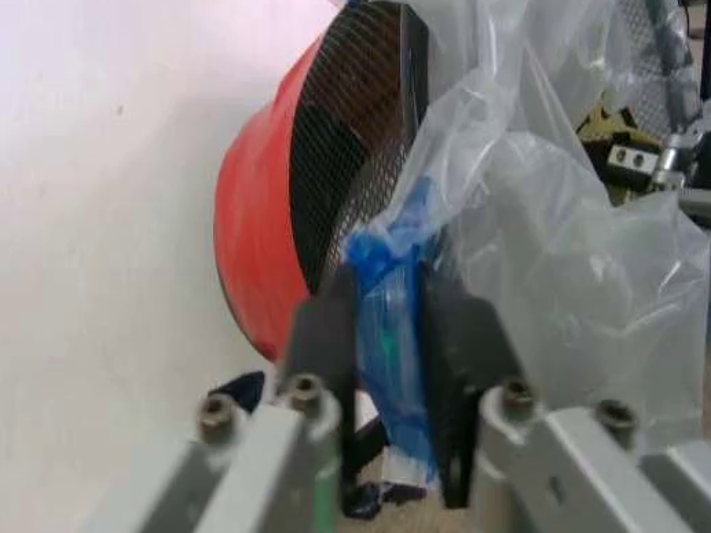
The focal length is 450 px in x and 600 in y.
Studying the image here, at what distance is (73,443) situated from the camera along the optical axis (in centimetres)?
39.7

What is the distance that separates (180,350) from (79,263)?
0.112 m

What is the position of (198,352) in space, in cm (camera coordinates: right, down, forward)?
(-16.0, 6.6, 45.1)

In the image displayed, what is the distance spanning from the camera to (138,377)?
1.376ft

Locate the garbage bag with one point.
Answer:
(530, 235)

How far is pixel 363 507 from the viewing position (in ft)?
1.947

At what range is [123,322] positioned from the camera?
40.0 centimetres

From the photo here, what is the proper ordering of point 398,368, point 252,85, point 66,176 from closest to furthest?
point 398,368
point 66,176
point 252,85

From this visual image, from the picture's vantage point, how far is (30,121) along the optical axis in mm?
329

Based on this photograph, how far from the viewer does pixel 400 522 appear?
573 mm

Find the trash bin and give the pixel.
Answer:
(323,166)

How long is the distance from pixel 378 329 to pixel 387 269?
0.014m

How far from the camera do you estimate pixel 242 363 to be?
1.594 feet

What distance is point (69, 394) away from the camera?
0.386m

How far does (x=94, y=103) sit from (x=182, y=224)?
0.335ft

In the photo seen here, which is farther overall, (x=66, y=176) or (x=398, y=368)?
(x=66, y=176)

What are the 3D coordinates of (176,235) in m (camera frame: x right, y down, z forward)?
(-0.166, -0.021, 0.412)

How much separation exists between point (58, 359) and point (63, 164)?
12.5 cm

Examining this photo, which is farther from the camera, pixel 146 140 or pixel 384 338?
pixel 146 140
